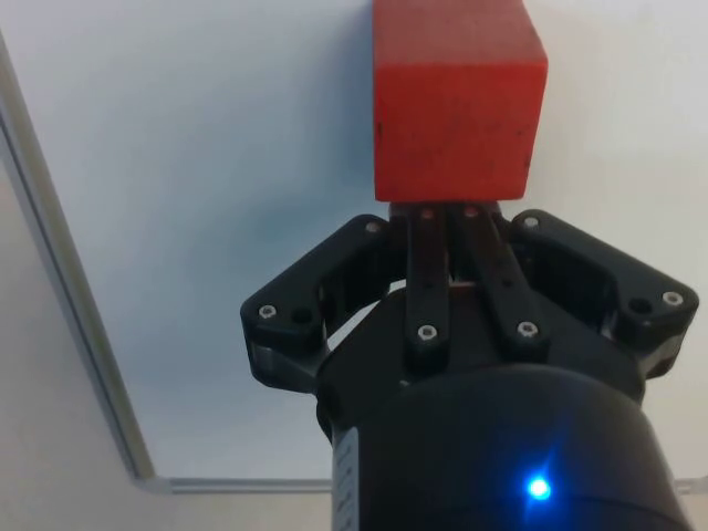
I'd like to know the distance between the point at (272, 428) and the point at (662, 172). [inches] A rough figure will do.

10

How far do you reckon the point at (126, 135) is from the cube at (456, 97) (inches)? A rough figure will do.

6

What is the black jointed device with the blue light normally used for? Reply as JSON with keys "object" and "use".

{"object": "robot gripper", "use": "grasping and moving objects"}

Is the point at (126, 135) nearer to the point the photo was taken from than the point at (445, 125)?

no

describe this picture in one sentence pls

A black robot gripper with a lit blue light is at a red block, over a white surface with a grey metal-looking edge.

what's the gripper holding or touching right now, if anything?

A red block

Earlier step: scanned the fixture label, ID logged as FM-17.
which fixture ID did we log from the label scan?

The logged fixture ID was FM-17.

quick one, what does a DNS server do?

A DNS server translates domain names into IP addresses.

When you look at this photo, can you tell me which of the two, the cube at (456, 97) or the point at (662, 172), is positioned farther away from the camera that took it?

point at (662, 172)

